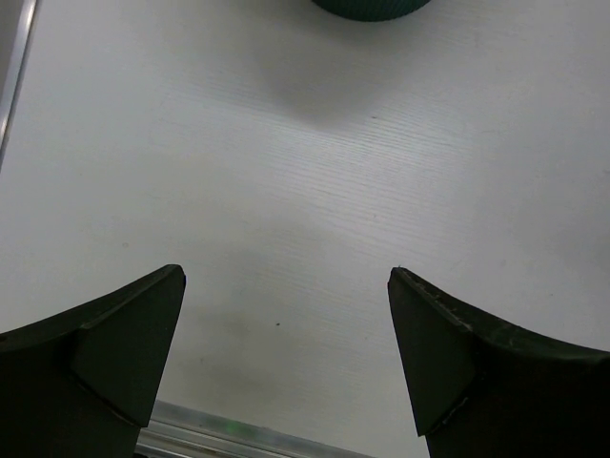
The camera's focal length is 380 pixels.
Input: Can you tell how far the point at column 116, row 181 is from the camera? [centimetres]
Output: 32.2
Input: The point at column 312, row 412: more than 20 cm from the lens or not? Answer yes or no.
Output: yes
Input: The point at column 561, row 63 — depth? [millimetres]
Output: 322
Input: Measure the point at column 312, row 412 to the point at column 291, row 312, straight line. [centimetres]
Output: 9.3
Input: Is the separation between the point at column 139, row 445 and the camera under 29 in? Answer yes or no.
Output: yes
